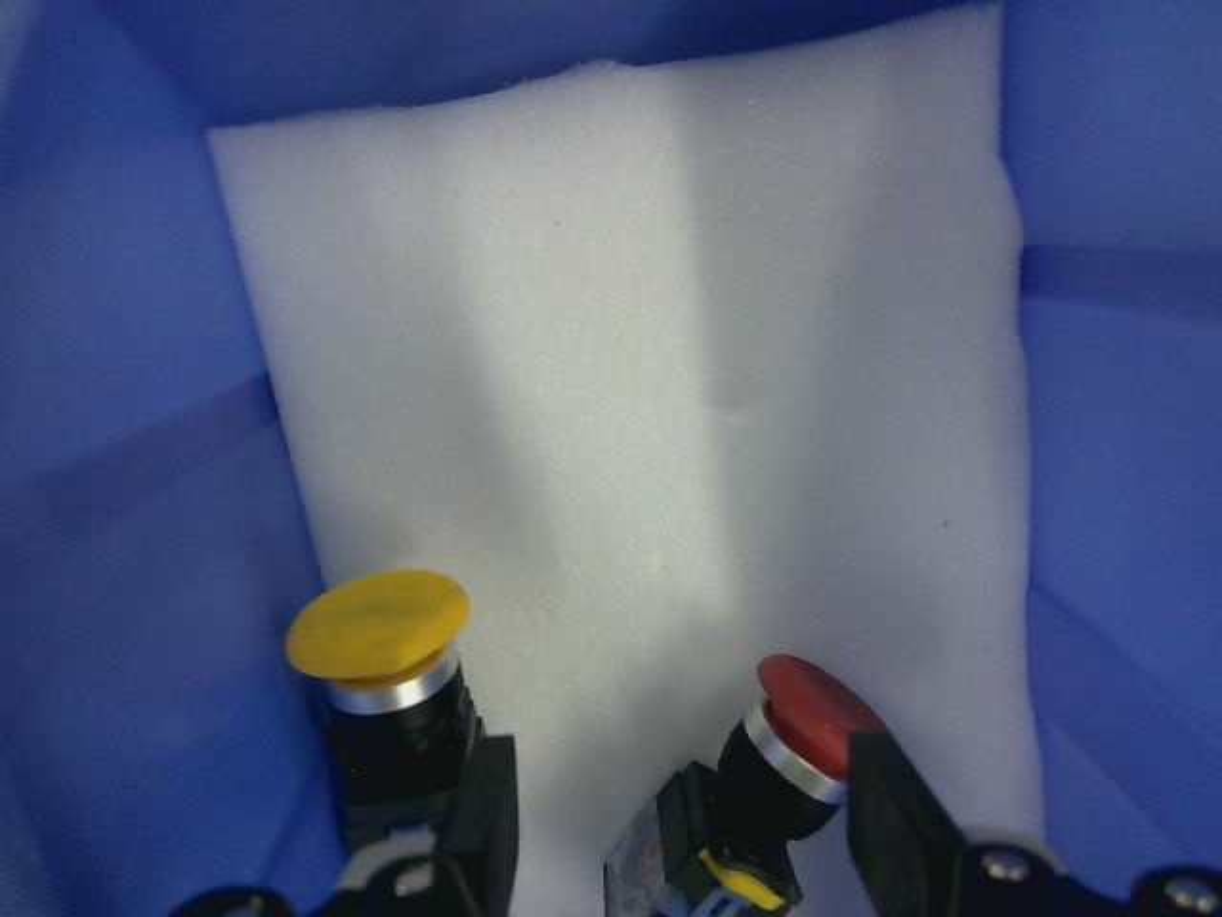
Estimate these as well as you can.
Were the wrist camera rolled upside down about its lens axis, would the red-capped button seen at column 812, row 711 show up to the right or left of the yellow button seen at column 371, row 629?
left

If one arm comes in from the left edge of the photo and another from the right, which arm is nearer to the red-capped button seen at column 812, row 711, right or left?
right

